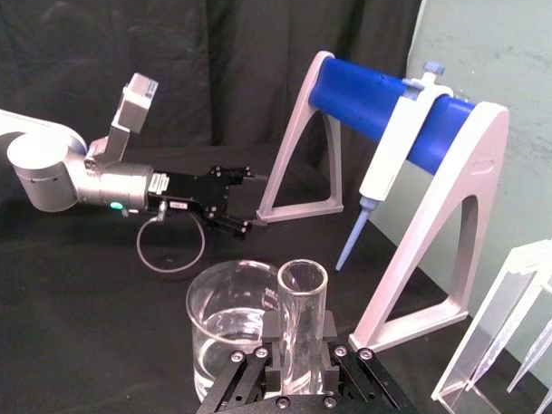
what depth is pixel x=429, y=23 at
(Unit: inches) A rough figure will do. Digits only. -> 33
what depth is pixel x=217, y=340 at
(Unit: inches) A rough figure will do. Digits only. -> 10
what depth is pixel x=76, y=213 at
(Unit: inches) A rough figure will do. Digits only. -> 23
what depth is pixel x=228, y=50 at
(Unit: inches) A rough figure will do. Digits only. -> 31
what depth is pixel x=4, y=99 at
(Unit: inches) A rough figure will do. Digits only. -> 28
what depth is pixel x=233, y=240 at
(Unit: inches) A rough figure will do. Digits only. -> 22
